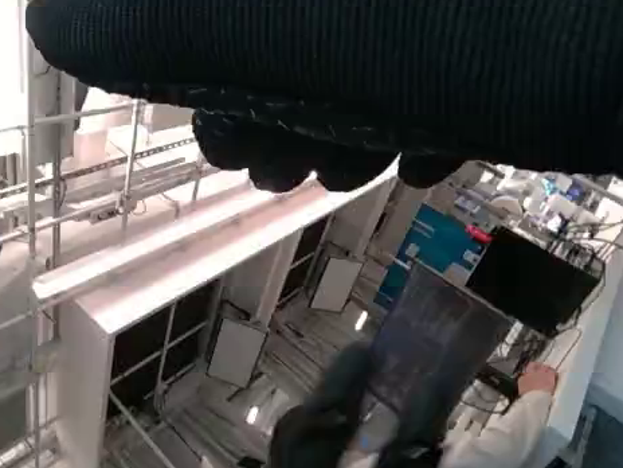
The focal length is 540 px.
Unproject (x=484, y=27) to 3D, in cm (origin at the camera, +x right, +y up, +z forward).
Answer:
(1.7, 2.1, 5.5)

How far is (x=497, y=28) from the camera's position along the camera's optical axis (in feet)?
0.179

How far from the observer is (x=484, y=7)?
55 mm

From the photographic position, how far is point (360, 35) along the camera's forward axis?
0.060 m

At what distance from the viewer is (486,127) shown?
0.059m

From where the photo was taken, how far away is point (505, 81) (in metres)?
0.056

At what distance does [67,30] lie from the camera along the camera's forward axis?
0.075 meters

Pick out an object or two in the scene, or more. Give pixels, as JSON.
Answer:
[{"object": "person", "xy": [484, 460]}]

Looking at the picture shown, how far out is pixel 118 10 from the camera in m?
0.071

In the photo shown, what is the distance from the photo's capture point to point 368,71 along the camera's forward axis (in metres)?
0.061
